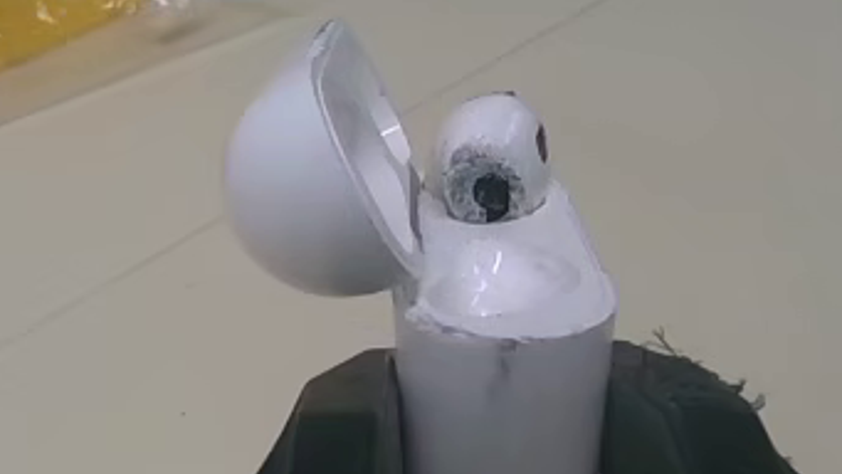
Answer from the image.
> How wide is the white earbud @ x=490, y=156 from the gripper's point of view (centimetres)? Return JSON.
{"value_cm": 1.0}
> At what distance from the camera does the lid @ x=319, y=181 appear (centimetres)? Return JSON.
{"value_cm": 7.8}
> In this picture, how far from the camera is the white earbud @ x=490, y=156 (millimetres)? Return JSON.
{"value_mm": 84}
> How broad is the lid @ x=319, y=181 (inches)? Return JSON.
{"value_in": 0.7}
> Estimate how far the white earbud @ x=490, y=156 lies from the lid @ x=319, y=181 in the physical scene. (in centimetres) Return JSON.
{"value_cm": 1.6}
